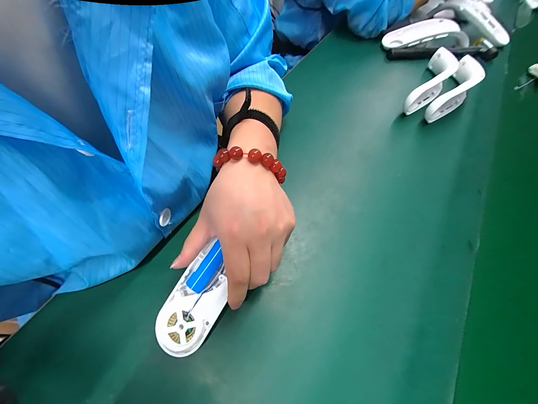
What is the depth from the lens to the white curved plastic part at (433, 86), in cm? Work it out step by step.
Edge pixels: (452, 53), (406, 115)
Physical size across the view ≈ 14.2 cm
Size in pixels = √((452 − 406)² + (115 − 53)²) = 77 px
Focal length ≈ 230 px
Depth = focal length × physical size ÷ size in pixels = 230 × 14.2 ÷ 77 = 42.4 cm
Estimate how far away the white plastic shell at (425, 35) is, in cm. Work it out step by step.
Edge pixels: (381, 43), (458, 24)
Physical size across the view ≈ 17.1 cm
Size in pixels = √((458 − 381)² + (43 − 24)²) = 79 px
Depth = focal length × physical size ÷ size in pixels = 230 × 17.1 ÷ 79 = 49.8 cm
